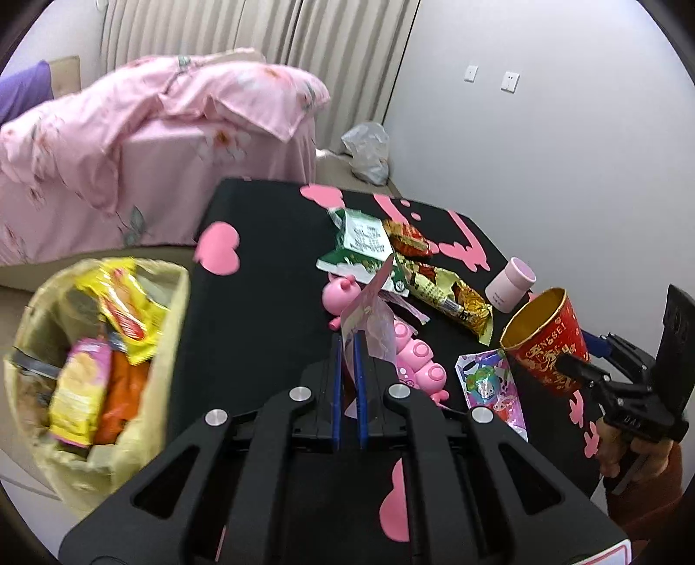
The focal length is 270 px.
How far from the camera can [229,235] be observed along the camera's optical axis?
279 mm

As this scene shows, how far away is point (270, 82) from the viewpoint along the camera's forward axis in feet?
1.17

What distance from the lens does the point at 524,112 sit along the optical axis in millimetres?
662

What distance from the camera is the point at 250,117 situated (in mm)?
361

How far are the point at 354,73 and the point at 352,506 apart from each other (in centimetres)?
236.2

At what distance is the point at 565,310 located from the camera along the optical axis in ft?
0.51

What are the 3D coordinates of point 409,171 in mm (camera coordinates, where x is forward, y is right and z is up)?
(1582, 419, 679)

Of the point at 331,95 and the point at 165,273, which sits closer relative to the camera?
the point at 165,273

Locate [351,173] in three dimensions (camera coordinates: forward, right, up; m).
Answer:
(1.891, 0.053, 0.779)

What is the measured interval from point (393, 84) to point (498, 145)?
1440mm

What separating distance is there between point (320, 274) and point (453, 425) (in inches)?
8.96

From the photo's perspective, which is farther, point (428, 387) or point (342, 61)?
point (342, 61)

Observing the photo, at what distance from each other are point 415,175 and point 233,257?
1506mm

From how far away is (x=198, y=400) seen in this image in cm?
14.9

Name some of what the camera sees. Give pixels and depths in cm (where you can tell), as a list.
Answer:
- black heart-print tablecloth (269,278): 25.5 cm
- clear pink plastic pouch (369,324)

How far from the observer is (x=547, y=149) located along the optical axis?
0.60m

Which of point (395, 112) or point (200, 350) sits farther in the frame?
point (395, 112)

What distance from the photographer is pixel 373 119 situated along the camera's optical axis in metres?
1.99
